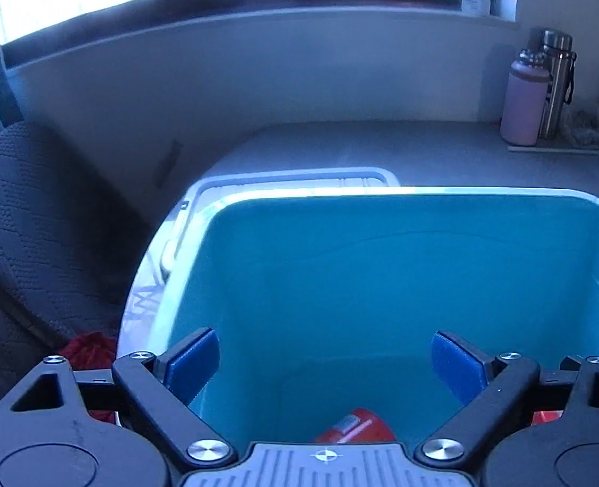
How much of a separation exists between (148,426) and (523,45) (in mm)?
884

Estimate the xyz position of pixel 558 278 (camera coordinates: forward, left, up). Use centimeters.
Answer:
(28.1, -21.5, -2.9)

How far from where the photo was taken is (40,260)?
64.5 centimetres

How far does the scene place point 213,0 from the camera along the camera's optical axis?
0.77 meters

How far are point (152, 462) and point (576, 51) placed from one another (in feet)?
3.17

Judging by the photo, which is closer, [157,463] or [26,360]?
[157,463]

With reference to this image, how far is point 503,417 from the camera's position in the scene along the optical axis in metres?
0.07

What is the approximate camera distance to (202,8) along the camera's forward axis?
30.42 inches

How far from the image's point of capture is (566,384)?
78 millimetres

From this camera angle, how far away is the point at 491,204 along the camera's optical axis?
0.26m

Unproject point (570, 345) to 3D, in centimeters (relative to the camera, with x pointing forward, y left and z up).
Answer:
(27.6, -23.0, -8.8)

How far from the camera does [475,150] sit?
0.67 metres

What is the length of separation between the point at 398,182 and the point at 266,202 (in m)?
0.38

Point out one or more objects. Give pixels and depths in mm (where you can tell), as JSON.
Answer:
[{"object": "grey chair", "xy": [30, 221], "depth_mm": 651}, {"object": "red-orange packet", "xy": [357, 427], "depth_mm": 258}, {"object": "white lid", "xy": [300, 183]}, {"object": "deep blue plastic bin", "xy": [438, 211], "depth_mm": 265}]

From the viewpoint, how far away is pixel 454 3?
736 mm

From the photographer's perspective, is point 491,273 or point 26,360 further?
point 26,360

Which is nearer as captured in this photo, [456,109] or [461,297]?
[461,297]

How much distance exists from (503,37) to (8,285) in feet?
3.44
